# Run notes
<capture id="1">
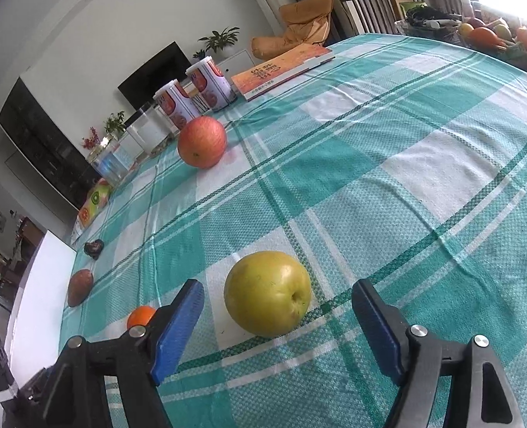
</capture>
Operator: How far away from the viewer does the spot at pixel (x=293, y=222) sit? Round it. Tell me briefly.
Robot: 18 cm.
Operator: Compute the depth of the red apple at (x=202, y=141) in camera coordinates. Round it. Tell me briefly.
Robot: 27 cm.
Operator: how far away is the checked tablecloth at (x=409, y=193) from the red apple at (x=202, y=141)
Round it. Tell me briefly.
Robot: Best guess: 23 cm.
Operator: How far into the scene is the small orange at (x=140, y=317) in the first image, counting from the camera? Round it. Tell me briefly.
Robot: Estimated at 17 cm.
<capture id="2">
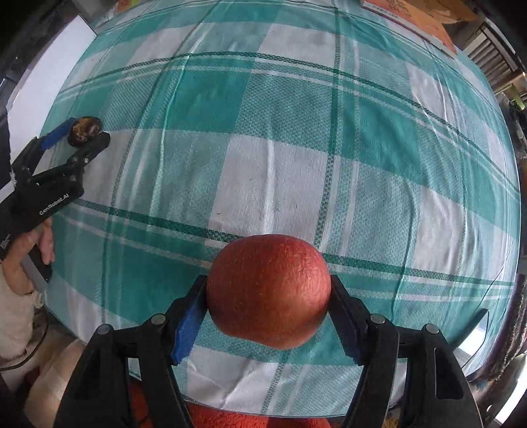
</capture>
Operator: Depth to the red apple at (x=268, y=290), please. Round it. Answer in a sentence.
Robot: The camera is 8 cm from the red apple at (x=268, y=290).
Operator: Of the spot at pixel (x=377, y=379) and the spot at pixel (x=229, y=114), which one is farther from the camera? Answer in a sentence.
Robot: The spot at pixel (x=229, y=114) is the farther one.
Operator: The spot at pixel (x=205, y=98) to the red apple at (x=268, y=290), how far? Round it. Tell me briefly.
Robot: Best guess: 16 cm.
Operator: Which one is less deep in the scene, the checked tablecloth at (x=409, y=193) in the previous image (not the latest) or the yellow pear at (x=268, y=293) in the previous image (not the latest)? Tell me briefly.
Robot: Closer: the yellow pear
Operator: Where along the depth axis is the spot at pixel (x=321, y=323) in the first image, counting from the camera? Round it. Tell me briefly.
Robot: Roughly 12 cm.
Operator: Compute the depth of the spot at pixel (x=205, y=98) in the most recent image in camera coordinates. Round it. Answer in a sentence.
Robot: The camera is 14 cm from the spot at pixel (x=205, y=98) in the most recent image.
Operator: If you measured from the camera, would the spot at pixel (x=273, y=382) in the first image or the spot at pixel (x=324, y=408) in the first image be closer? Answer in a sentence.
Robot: That would be the spot at pixel (x=324, y=408) in the first image.
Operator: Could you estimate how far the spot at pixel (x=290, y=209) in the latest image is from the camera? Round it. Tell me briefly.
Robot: Close to 14 cm.
